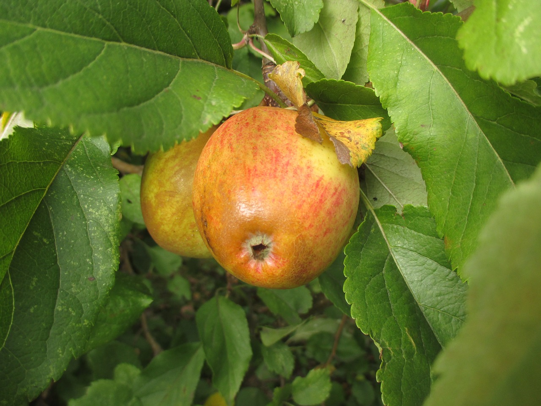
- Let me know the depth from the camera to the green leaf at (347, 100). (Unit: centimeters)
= 21.8
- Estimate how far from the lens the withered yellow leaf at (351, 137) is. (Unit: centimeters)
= 19.9
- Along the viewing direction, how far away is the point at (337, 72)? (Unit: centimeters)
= 24.8
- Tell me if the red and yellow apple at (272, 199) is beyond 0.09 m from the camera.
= yes
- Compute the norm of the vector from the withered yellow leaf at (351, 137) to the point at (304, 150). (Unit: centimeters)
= 1.9
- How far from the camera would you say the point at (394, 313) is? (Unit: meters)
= 0.210
